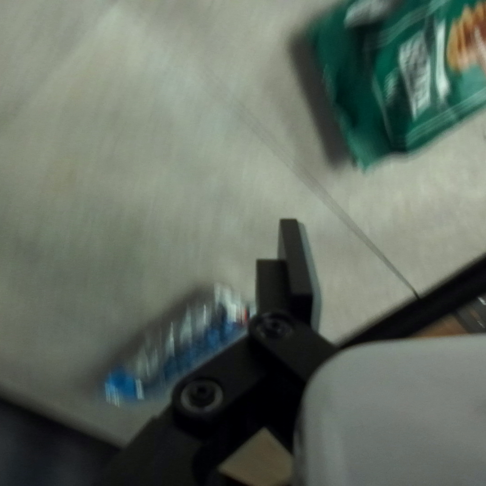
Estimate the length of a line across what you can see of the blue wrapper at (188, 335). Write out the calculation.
Actual span ≈ 13.1 cm
Edge pixels: (105, 399), (240, 297)
Span in pixels = √((240 - 105)² + (399 - 297)²) = 169 px
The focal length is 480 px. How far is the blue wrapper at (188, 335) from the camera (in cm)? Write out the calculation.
Distance from the camera = focal length · actual span / span in pixels = 480 · 13.1 / 169 = 37.2 cm
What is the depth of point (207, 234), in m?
0.319
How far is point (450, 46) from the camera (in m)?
0.230
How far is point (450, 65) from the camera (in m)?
0.235
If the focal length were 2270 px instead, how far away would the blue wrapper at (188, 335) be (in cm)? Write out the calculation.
Distance from the camera = focal length · actual span / span in pixels = 2270 · 13.1 / 169 = 176.0 cm
